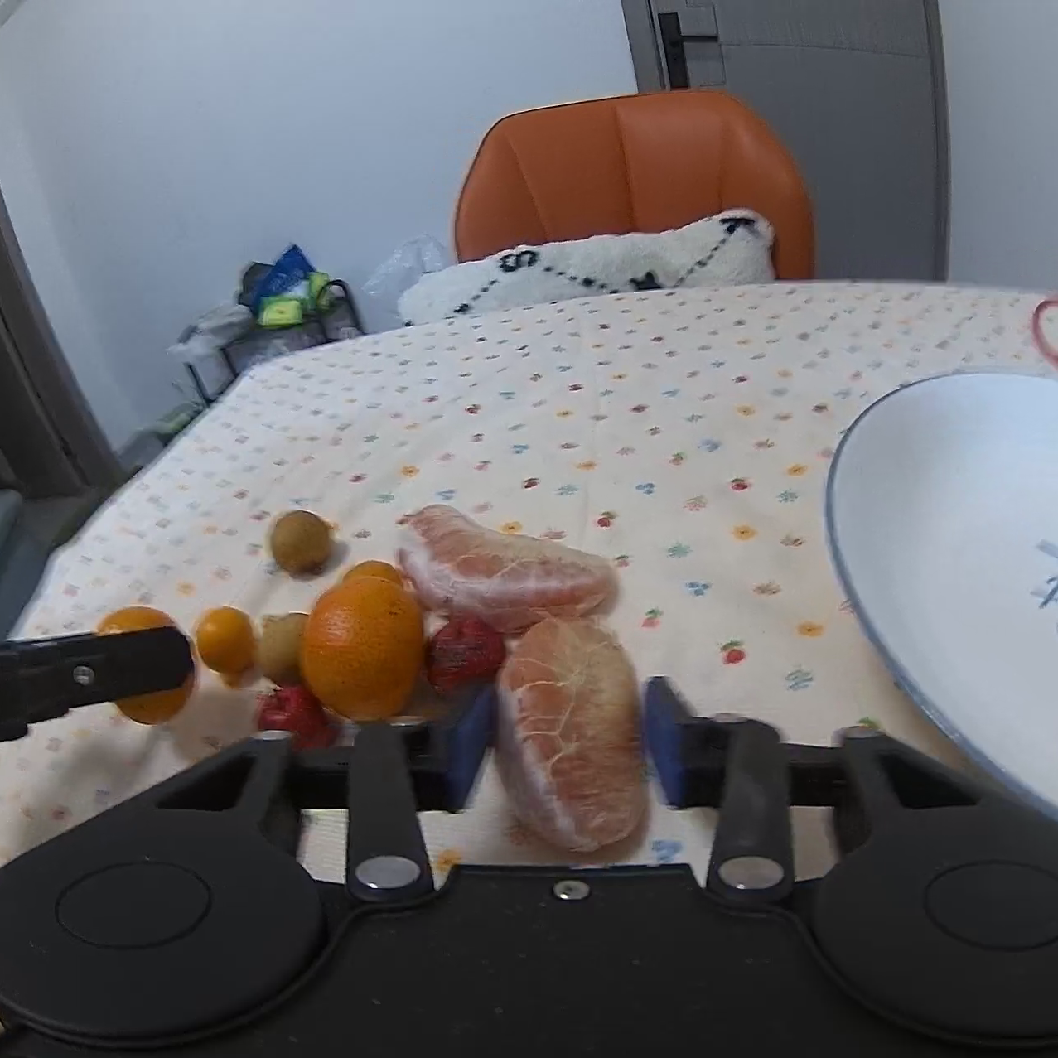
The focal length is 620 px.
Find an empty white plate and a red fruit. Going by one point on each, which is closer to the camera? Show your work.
Empty white plate: at (968, 463), depth ≈ 20.0 cm
Red fruit: at (463, 654), depth ≈ 17.8 cm
Compare the depths: 17.8 < 20.0
Closer: red fruit
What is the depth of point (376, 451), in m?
0.310
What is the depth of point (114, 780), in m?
0.172
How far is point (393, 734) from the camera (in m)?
0.091
